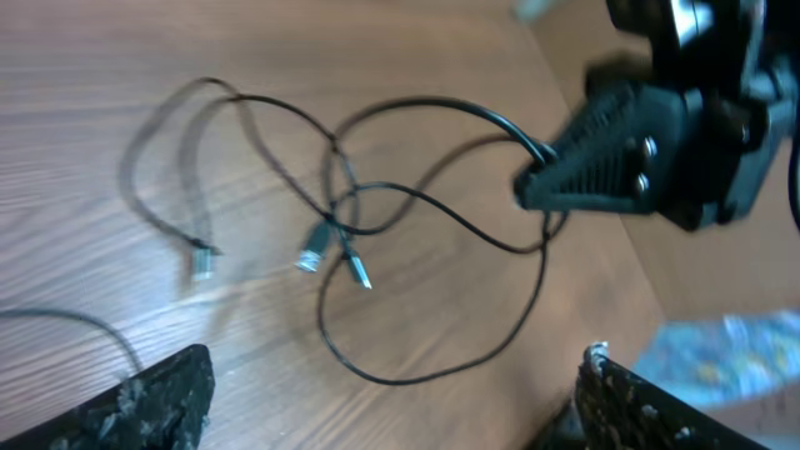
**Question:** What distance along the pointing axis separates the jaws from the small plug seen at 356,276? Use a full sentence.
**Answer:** Projected onto the approach axis, the distance from the fingertips to the small plug seen at 356,276 comes to 0.357m.

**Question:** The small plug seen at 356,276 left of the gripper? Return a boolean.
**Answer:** true

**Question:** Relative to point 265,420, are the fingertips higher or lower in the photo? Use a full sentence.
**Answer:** The fingertips are higher in the photo.

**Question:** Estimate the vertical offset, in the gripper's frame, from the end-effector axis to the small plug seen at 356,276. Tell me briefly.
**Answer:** Move 0.209m down.

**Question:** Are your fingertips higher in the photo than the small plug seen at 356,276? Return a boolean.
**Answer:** False.

